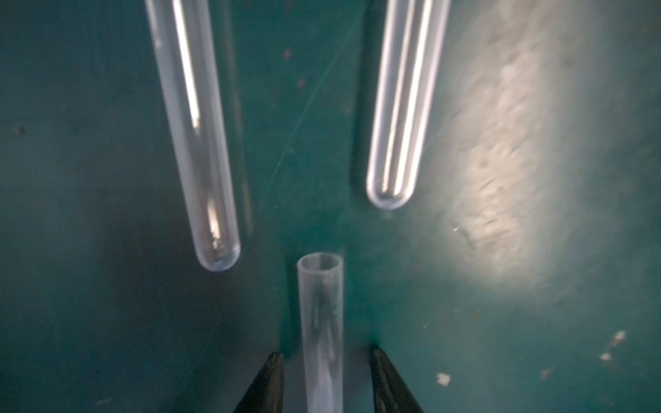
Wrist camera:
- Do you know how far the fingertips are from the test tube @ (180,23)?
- approx. 11.5 centimeters
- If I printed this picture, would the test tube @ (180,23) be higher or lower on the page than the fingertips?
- higher
